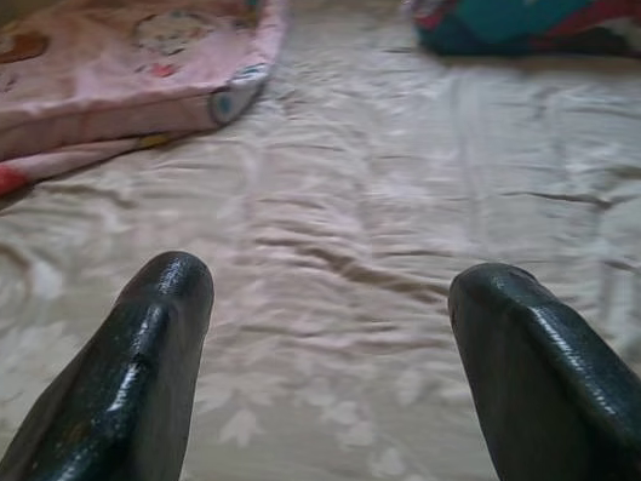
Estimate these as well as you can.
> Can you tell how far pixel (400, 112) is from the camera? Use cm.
81.0 cm from the camera.
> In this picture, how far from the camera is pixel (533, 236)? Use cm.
Maybe 56.0 cm.
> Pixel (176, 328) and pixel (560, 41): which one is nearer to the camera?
Pixel (176, 328) is nearer.
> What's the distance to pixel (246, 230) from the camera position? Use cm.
Depth: 55.1 cm.
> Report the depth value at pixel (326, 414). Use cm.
Approximately 37.0 cm.
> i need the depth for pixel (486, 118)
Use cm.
Estimated at 79.6 cm.
